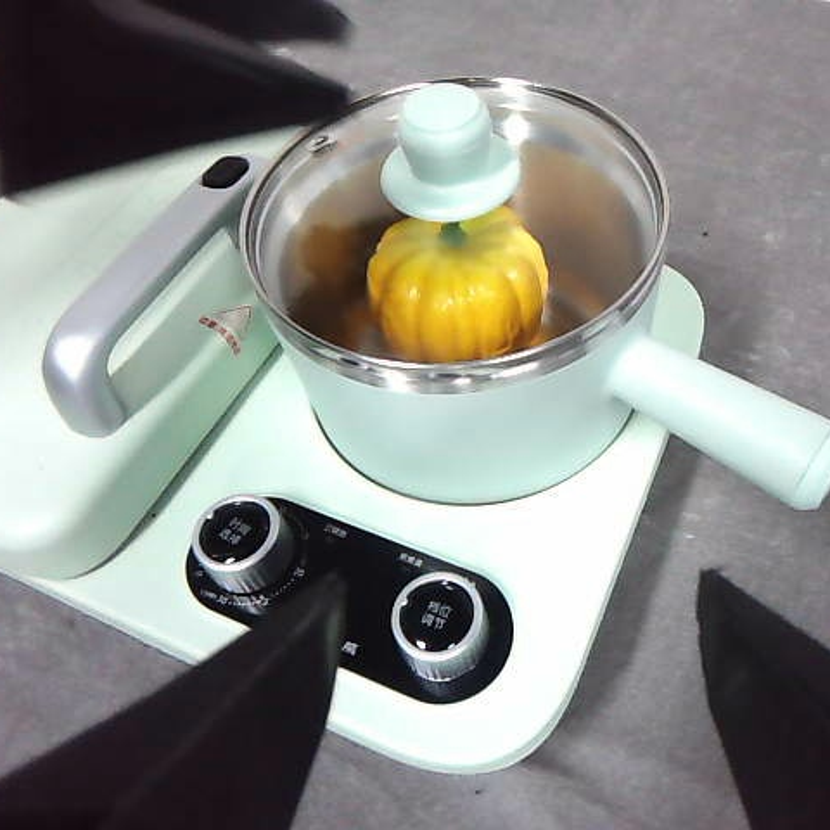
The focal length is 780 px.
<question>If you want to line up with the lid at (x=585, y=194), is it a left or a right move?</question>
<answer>right</answer>
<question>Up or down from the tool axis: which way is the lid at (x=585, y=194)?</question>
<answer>up</answer>
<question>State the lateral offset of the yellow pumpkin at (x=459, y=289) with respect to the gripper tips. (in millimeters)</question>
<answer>25 mm left</answer>
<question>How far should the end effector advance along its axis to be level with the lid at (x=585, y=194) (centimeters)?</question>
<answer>23.3 cm</answer>
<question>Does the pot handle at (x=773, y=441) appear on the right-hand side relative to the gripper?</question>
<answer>yes</answer>
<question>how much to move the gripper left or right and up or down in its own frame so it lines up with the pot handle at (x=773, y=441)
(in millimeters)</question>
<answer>84 mm right, 30 mm down</answer>
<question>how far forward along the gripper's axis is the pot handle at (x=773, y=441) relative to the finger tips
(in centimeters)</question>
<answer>13.2 cm</answer>
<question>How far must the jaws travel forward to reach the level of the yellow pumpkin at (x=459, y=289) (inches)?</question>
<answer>8.5 in</answer>
